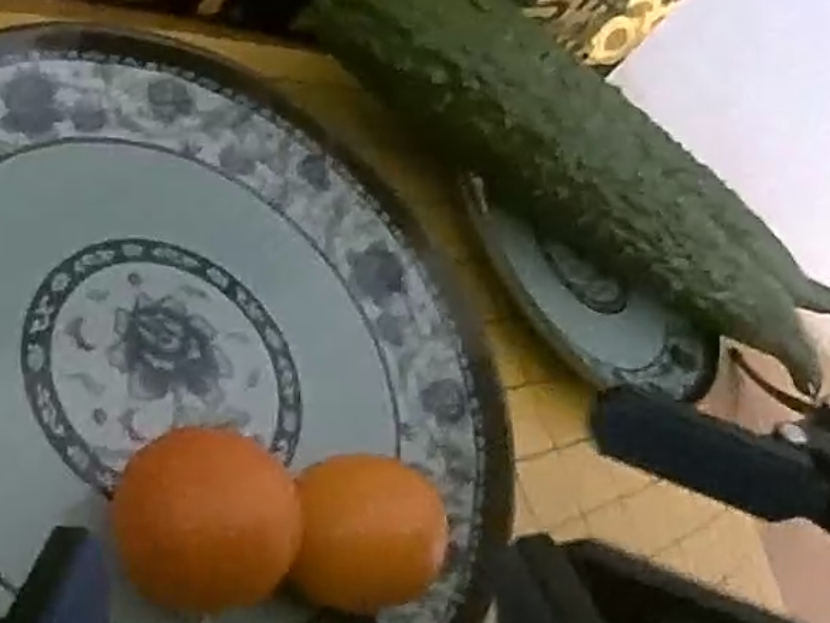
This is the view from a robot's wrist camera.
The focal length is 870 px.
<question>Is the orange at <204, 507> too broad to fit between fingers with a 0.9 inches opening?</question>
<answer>yep</answer>
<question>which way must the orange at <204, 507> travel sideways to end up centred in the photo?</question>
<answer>right</answer>
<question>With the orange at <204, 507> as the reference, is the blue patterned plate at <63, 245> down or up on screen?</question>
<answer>up</answer>
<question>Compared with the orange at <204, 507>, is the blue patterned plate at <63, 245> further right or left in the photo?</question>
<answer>left</answer>
